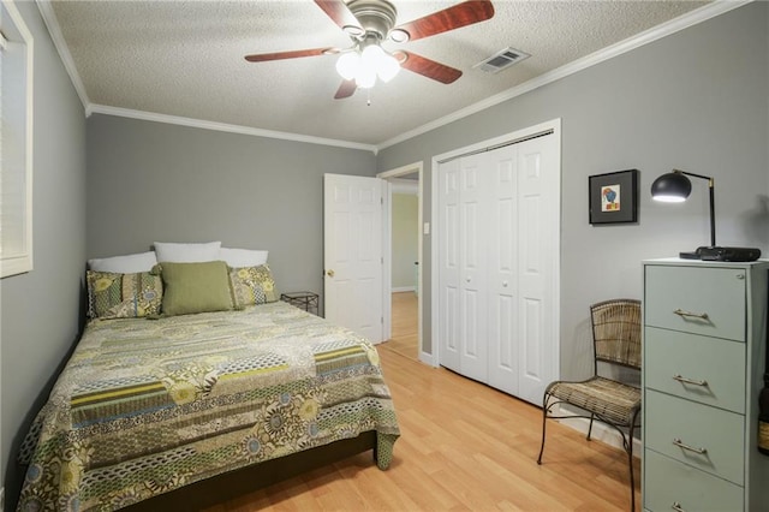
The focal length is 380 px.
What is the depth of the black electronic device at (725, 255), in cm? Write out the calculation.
Edges: (679, 253), (761, 255)
Real size ≈ 33.2 cm
Size in pixels = √((761 − 679)² + (255 − 253)²) = 82 px
Depth = focal length × real size / size in pixels = 380 × 33.2 / 82 = 153.9 cm
